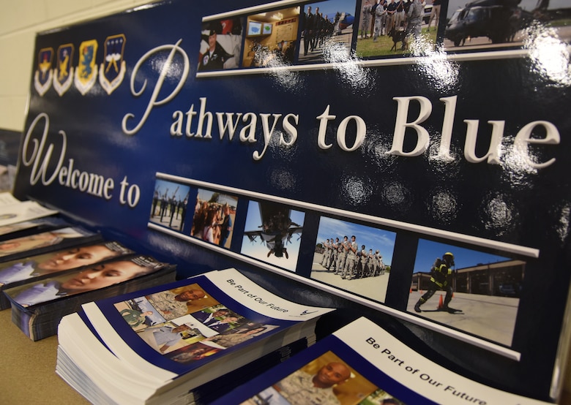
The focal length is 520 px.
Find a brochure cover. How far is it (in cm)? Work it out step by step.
Position in the image: (186, 335)
Endpoints: (67, 354), (329, 308)
Span in the image = sqrt((329 - 67)^2 + (354 - 308)^2) = 266 px
Actual span ≈ 19.0 cm
Depth = focal length * actual span / span in the image = 520 * 19.0 / 266 = 37.1 cm
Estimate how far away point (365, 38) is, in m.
0.405
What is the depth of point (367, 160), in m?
0.402
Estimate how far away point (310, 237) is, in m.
0.427
